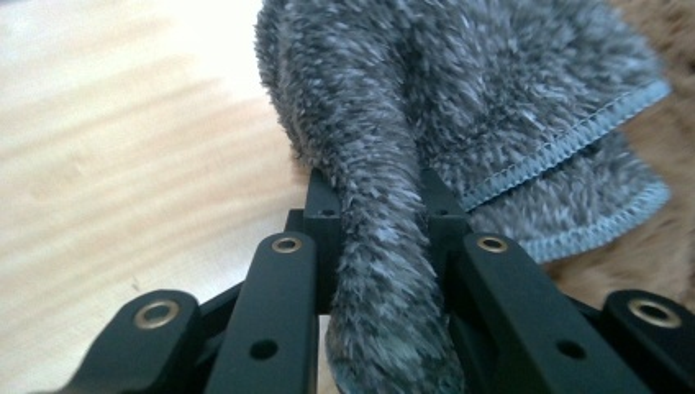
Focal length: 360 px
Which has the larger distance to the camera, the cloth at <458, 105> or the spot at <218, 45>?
spot at <218, 45>
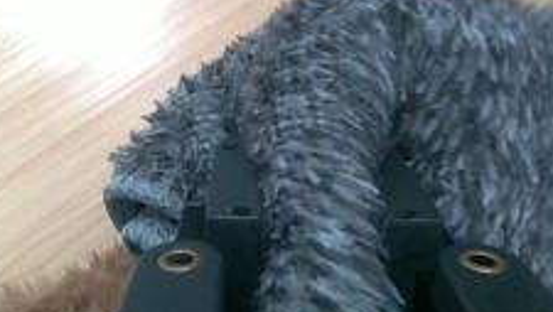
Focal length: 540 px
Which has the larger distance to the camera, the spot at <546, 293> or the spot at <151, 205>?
spot at <151, 205>
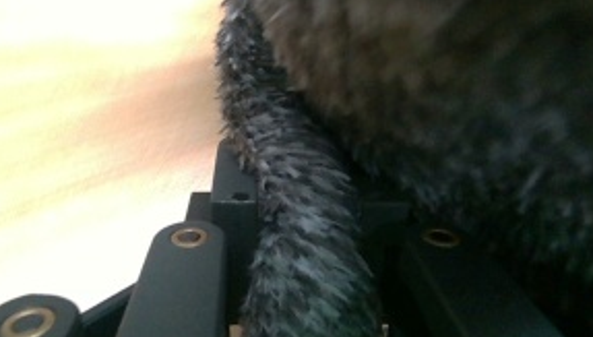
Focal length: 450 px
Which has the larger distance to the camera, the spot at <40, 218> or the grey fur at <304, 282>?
spot at <40, 218>
